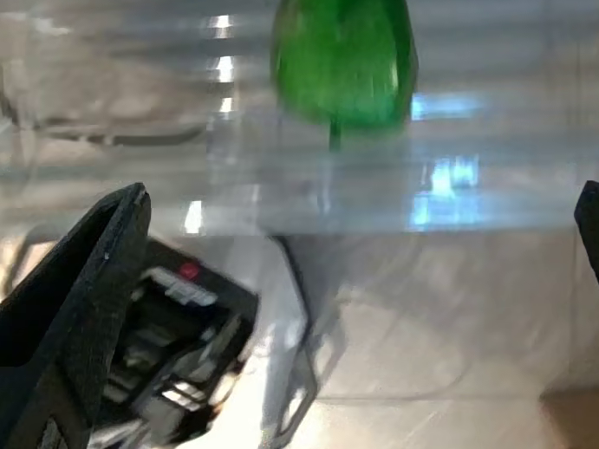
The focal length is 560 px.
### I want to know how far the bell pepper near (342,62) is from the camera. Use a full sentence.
The camera sees the bell pepper near (342,62) at a depth of 25.5 centimeters.

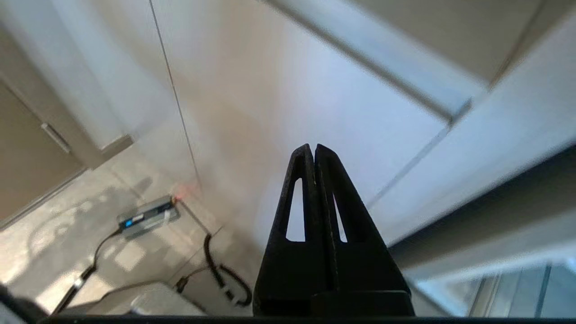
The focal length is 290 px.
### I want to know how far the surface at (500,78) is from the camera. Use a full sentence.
The camera sees the surface at (500,78) at a depth of 25.9 centimeters.

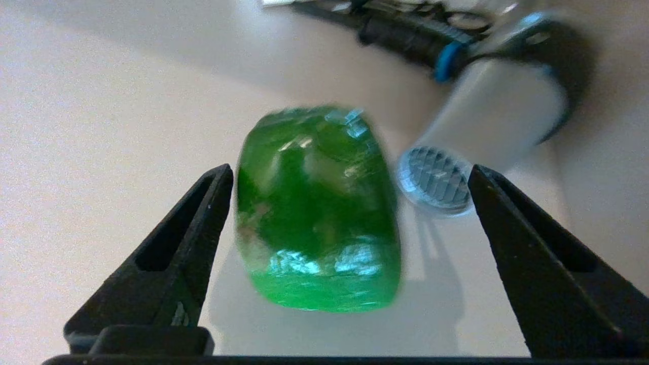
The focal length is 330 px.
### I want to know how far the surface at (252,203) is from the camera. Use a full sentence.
The camera sees the surface at (252,203) at a depth of 11.5 centimeters.

